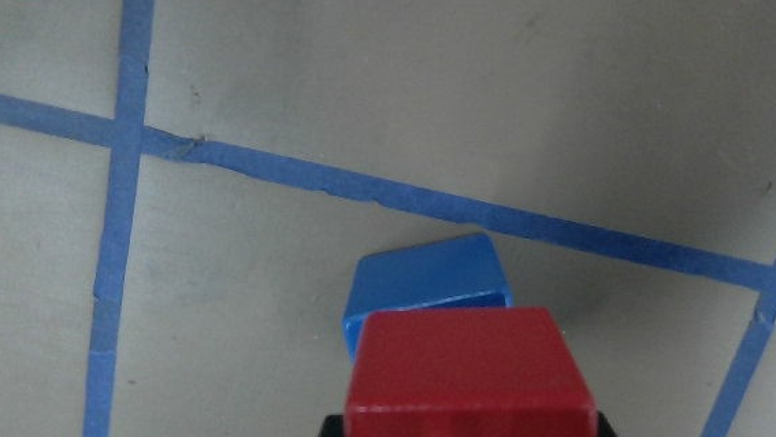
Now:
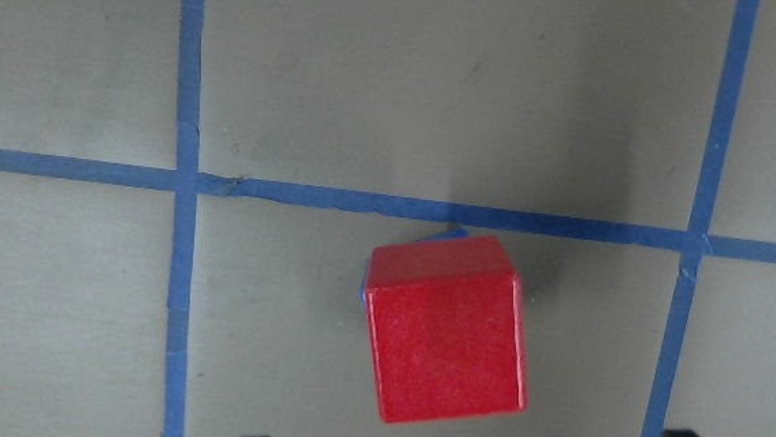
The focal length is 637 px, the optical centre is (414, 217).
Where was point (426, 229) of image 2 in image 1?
[439, 230]
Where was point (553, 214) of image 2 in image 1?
[606, 228]
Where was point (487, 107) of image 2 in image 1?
[540, 78]
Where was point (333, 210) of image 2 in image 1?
[319, 193]
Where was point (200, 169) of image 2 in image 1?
[147, 121]
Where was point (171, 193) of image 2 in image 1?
[106, 150]
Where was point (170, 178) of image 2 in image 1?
[105, 130]
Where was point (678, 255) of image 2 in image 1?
[756, 294]
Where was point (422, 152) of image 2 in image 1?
[445, 130]
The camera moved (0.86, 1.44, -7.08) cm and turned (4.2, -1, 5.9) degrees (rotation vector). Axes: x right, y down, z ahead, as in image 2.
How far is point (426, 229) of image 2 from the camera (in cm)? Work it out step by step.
Same point in image 1: (439, 230)
Lens distortion: small
With the camera's turn undone = (439, 230) rotated by (-4.2, 1, -5.9) degrees = (454, 274)
Parallax in y = 274 - 229 = 45 px
Pixels from centre = 274 - 217 = 57 px
Depth = (focal length × move down - pixels from centre × move ahead) / parallax = (637 × 1.44 - 57 × (-7.08)) / 45 = (917.28 - (-403.56)) / 45 = 1320.84 / 45 = 29.4 cm
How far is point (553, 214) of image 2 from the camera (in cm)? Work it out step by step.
Same point in image 1: (606, 228)
Lens distortion: small
With the camera's turn undone = (606, 228) rotated by (-4.2, 1, -5.9) degrees = (621, 254)
Parallax in x = 621 - 553 = 68 px
Pixels from centre = 621 - 414 = 207 px
Depth = (focal length × move right - pixels from centre × move ahead) / parallax = (637 × 0.86 - 207 × (-7.08)) / 68 = (547.82 - (-1465.56)) / 68 = 2013.38 / 68 = 29.6 cm
